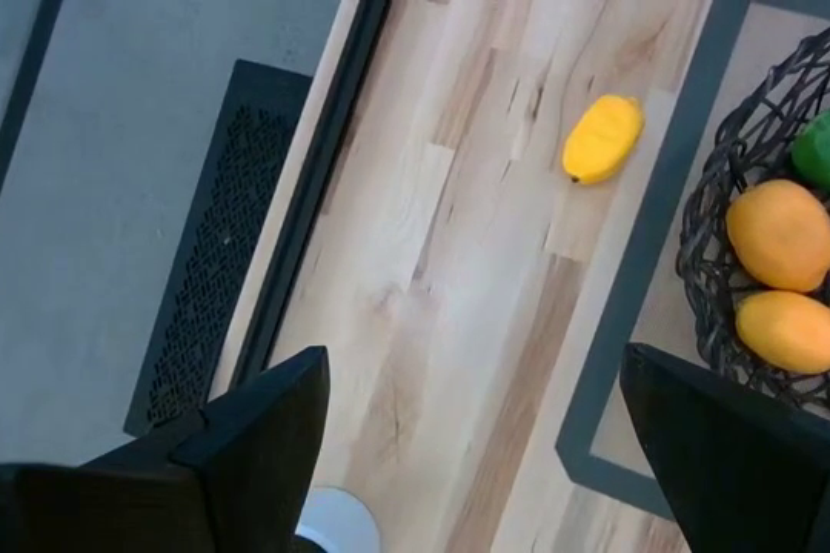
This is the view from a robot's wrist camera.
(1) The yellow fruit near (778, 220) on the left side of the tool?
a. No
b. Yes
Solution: a
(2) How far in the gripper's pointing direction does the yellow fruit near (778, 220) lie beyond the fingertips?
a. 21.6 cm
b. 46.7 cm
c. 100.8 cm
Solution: a
